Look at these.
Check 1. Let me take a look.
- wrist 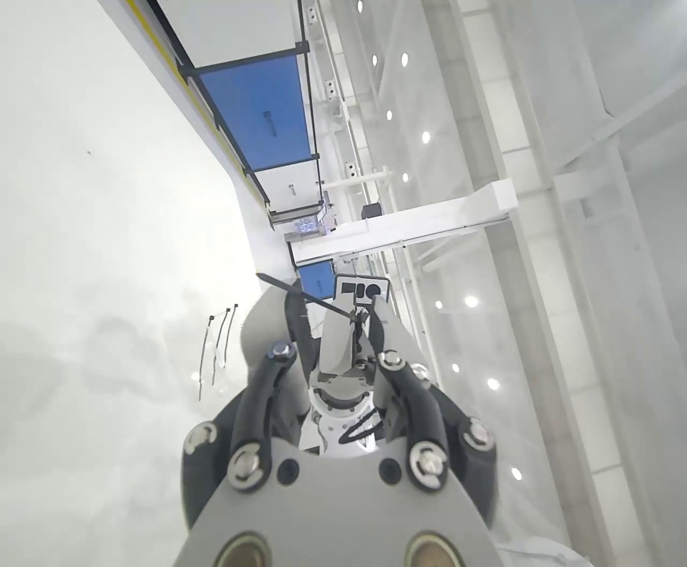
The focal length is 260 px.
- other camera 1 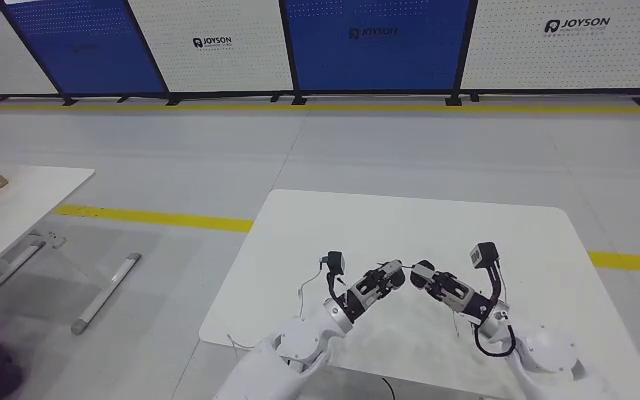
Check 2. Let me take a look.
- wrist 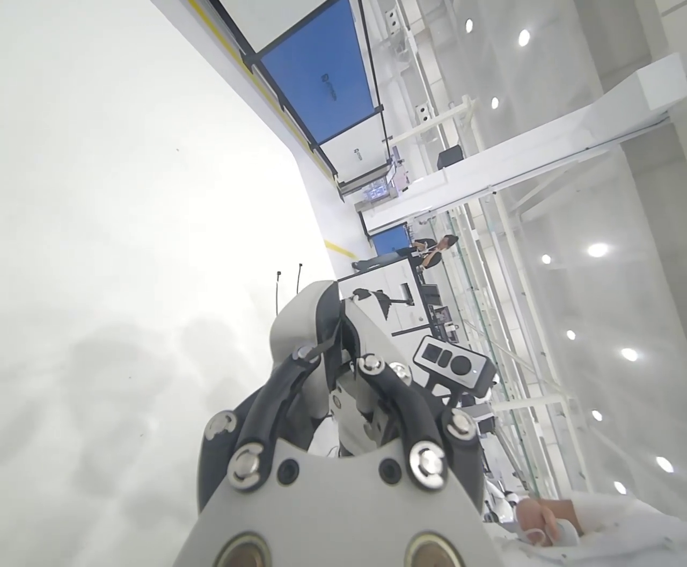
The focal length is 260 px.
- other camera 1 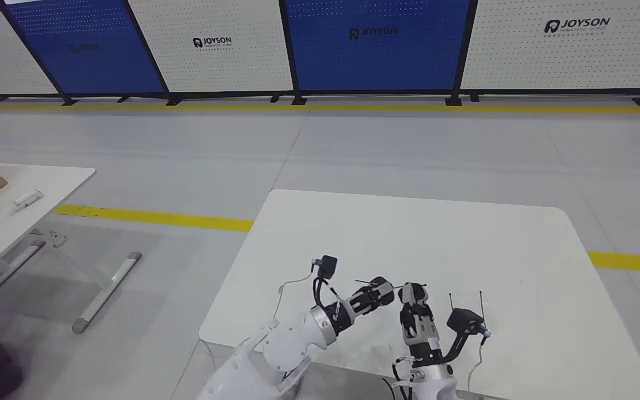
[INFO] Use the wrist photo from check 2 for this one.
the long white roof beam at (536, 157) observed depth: 2.50 m
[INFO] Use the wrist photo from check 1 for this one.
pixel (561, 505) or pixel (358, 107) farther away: pixel (358, 107)
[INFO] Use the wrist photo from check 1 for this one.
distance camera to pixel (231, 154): 2.21 m
